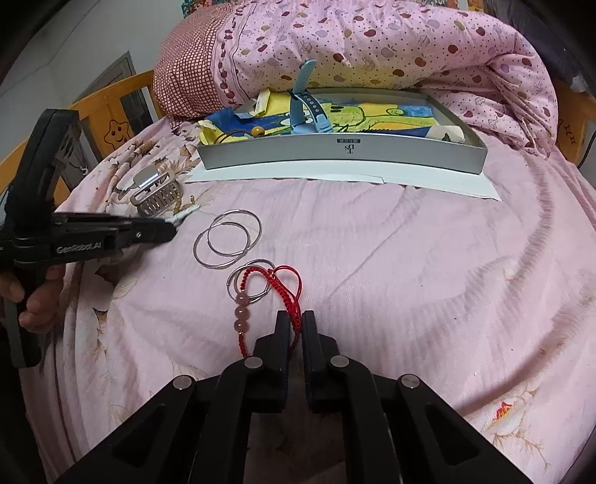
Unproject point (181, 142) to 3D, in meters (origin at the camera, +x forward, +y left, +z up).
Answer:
(0.369, 0.221, 0.232)

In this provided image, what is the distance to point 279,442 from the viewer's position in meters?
0.08

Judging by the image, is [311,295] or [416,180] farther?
[416,180]

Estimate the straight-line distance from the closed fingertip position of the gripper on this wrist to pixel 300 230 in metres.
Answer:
0.07

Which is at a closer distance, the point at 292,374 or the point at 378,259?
the point at 292,374

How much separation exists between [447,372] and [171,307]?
16.6cm

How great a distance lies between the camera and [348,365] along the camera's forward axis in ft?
0.23

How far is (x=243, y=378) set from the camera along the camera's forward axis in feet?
0.21

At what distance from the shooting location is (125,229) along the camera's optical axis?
0.14 metres

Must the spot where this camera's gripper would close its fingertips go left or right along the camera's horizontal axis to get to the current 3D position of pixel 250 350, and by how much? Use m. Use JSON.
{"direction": "left", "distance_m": 0.024}

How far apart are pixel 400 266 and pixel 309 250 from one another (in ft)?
0.19

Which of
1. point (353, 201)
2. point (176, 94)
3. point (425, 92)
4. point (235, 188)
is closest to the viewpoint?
point (353, 201)

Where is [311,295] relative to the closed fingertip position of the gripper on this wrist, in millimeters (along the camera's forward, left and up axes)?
(-1, -9, 16)

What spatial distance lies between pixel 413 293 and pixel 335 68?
37.3cm

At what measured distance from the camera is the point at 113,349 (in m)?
0.11

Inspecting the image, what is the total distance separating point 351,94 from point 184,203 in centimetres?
35.8

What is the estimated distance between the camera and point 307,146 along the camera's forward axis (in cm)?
21.5

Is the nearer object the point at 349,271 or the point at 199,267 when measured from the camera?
the point at 349,271

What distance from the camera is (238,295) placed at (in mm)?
137

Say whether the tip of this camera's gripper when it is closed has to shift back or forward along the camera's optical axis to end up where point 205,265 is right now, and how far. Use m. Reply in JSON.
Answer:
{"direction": "forward", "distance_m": 0.025}

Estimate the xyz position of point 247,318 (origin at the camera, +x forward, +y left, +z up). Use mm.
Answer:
(125, 26, -34)

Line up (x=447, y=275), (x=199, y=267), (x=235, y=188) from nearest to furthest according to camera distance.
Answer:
(x=447, y=275) → (x=199, y=267) → (x=235, y=188)

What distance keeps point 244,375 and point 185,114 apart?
58.6 centimetres

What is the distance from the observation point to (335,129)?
27.8 cm

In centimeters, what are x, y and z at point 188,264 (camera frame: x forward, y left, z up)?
(15.8, 7.8, -0.4)

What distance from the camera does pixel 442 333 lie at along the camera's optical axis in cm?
9.7

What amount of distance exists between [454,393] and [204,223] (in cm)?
21.2
